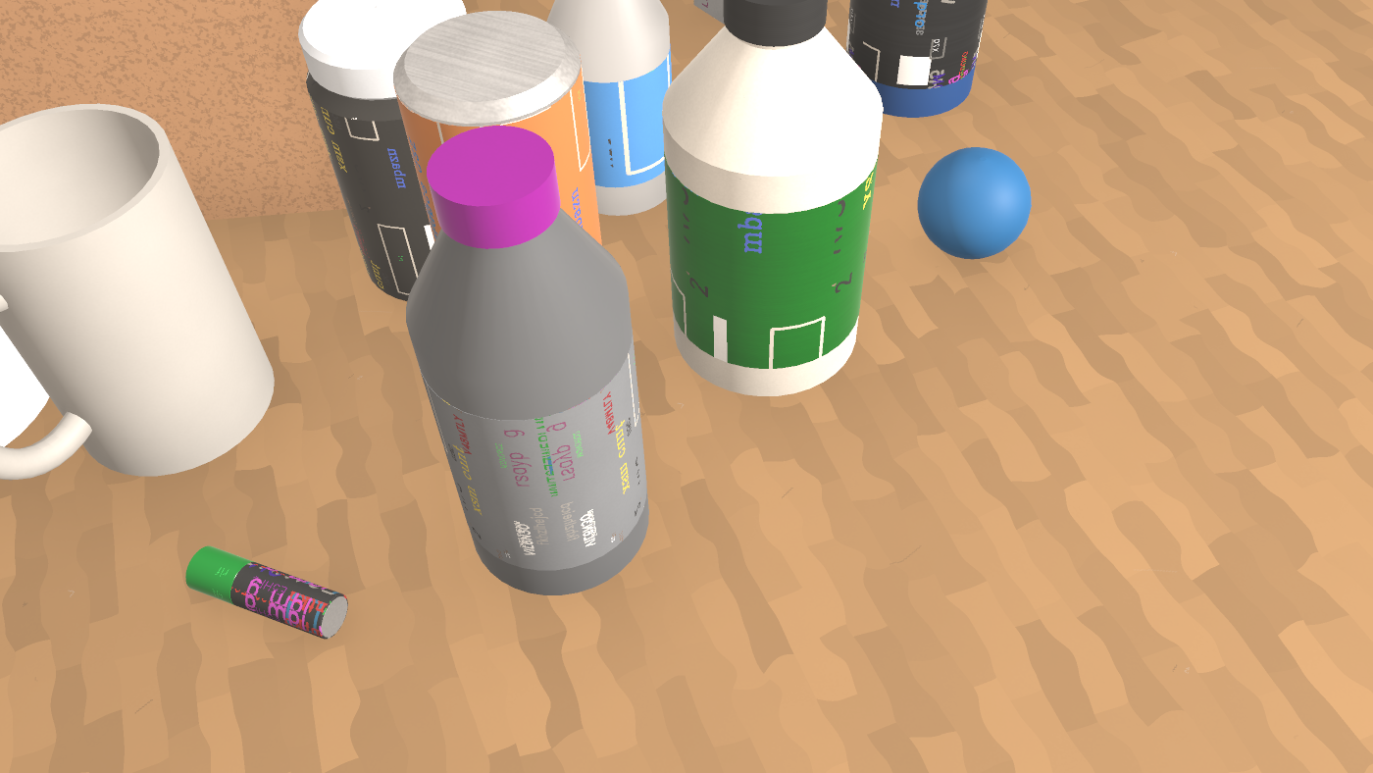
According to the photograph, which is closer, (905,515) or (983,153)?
(905,515)

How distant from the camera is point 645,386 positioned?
0.42 m

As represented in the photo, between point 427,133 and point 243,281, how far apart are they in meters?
0.18

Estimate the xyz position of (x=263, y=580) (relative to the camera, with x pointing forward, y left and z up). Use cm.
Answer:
(35.2, 13.0, -5.9)

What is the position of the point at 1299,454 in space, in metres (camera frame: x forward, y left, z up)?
(0.389, -0.208, -0.023)

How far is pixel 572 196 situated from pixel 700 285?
6.2 cm

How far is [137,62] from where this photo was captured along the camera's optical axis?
427mm

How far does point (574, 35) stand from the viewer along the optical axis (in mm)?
422

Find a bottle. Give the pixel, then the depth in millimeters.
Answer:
(530, 368), 284 millimeters

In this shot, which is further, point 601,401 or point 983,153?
point 983,153

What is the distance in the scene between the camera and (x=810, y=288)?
0.38 m

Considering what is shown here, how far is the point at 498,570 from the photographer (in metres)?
0.36

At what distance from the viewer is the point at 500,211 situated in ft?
0.86

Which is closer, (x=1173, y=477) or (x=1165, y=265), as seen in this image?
(x=1173, y=477)

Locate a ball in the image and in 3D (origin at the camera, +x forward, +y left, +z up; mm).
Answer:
(974,203), at (425, -106, 68)

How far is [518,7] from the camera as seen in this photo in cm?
58.7

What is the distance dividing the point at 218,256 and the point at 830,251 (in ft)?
0.66

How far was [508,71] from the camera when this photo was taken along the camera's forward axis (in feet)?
1.04

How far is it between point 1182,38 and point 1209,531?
288 millimetres
